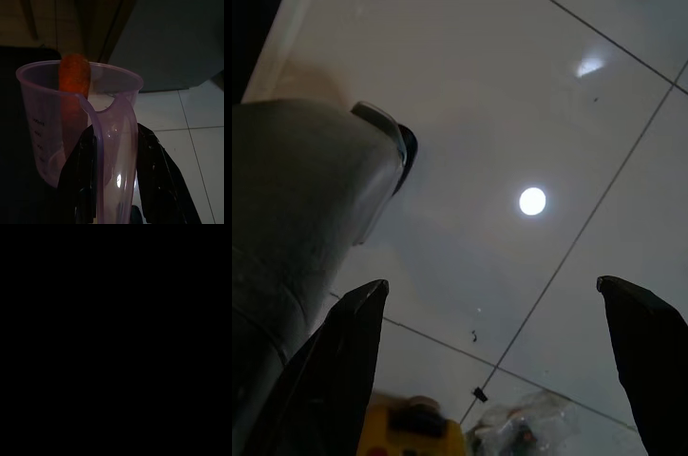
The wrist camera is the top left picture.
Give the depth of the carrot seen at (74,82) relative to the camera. ~5.7 in
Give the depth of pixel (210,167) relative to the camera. ~33.2 in
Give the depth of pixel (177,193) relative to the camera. ~2.6 in
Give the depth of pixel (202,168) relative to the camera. ~32.8 in
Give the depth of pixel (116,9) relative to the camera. ~18.7 in
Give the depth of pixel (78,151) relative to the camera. ~3.1 in
